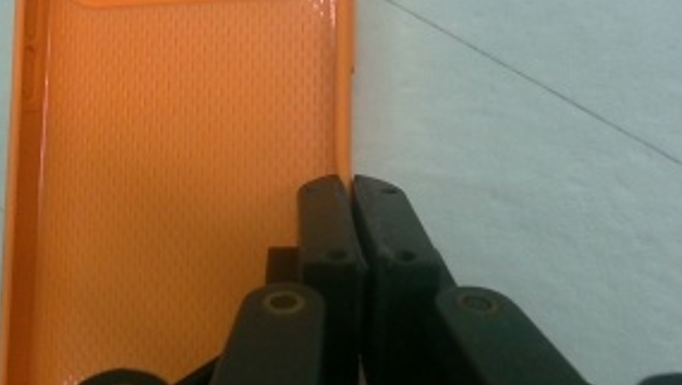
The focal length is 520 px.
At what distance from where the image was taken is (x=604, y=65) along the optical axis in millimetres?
111

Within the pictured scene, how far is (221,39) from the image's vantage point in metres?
0.102

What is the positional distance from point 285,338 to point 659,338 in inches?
3.17

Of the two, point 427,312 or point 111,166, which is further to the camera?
point 111,166

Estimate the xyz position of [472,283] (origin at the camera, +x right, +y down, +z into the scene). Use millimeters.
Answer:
(27, 19, 109)

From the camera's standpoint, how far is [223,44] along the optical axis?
10.2 centimetres

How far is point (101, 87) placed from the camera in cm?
10.4

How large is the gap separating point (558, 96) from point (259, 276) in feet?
0.234

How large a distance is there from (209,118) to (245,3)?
0.024 meters

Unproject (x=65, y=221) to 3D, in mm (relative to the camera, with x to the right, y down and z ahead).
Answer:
(-56, 6, 101)

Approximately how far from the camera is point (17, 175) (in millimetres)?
98

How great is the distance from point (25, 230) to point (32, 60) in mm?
36

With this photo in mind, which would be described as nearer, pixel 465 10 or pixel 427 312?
pixel 427 312

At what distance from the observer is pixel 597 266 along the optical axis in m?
0.107

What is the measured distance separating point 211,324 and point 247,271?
1.2cm

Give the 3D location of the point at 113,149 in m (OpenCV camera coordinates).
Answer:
(-0.046, -0.009, 0.101)

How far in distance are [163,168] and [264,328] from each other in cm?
4.8

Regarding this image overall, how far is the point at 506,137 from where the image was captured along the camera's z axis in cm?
11.2

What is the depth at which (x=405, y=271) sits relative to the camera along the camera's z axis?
73 millimetres

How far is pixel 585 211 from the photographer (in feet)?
0.356
